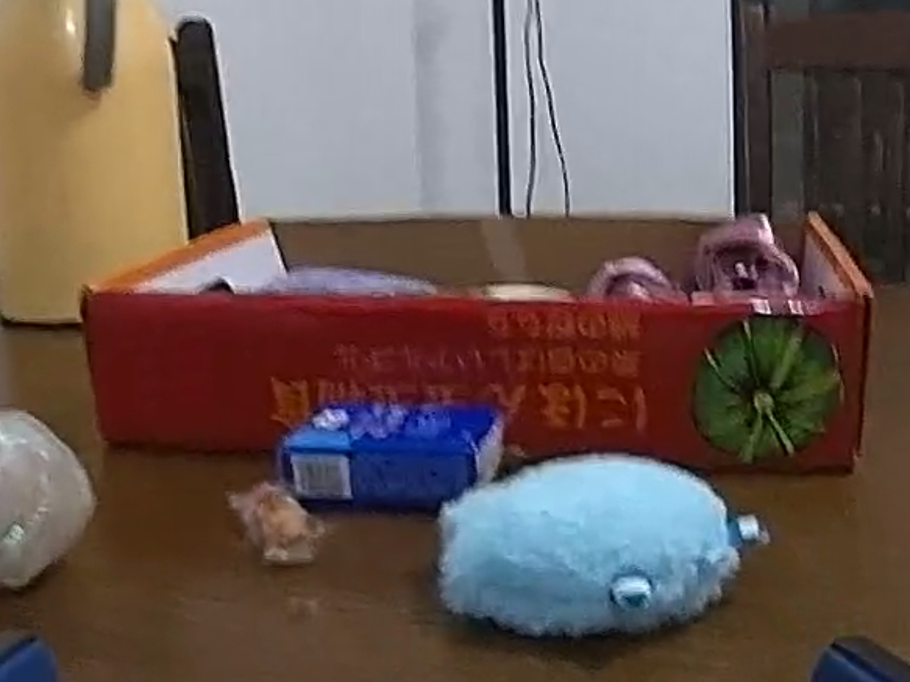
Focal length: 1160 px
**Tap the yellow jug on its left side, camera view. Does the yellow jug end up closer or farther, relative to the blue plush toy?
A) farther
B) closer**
B)

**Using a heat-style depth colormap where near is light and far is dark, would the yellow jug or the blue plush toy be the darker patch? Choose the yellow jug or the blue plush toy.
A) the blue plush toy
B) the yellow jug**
B)

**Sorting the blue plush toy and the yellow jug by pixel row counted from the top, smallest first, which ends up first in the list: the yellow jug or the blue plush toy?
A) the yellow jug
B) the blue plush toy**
A)

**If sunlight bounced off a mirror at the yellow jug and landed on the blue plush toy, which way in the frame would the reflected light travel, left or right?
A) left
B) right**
B)

